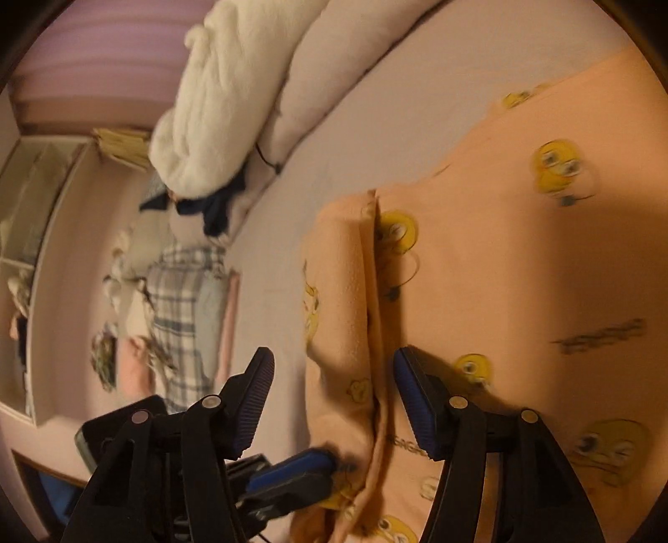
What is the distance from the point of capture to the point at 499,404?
72mm

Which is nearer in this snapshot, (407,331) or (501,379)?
(501,379)

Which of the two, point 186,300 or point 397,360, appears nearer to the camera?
point 397,360

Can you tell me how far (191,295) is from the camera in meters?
0.712

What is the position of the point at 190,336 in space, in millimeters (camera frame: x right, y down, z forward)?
(-432, 154, 678)

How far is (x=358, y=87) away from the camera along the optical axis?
0.205 metres

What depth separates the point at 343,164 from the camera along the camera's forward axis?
0.655 feet

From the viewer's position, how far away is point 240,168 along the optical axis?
0.398m

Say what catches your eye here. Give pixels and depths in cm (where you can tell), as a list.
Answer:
- white plush blanket (217, 105): 23.4 cm
- garment (501, 272)

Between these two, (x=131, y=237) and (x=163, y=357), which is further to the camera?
(x=131, y=237)

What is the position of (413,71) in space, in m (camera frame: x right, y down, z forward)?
(0.062, -0.165, 0.139)

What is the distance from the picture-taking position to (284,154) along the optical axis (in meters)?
0.350

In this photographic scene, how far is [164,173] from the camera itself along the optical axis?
1.106 ft

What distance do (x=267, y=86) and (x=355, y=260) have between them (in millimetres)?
287

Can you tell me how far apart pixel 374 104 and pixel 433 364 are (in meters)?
0.202

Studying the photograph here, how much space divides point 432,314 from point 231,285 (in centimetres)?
47.3

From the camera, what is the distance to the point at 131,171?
1.084m

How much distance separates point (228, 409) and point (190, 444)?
2.0 centimetres
